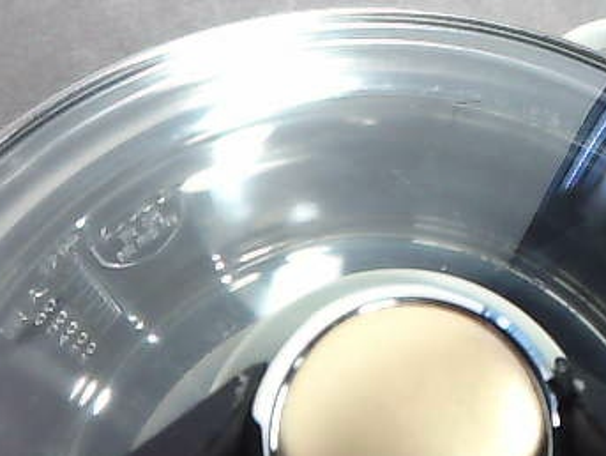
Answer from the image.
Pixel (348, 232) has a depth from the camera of 203 mm.
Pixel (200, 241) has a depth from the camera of 200 mm.
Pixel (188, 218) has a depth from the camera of 198 mm.
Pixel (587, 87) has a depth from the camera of 180 mm.
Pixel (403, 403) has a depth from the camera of 106 mm.
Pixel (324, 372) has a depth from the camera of 109 mm.
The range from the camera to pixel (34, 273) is 193 mm.
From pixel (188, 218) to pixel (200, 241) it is 7 mm.
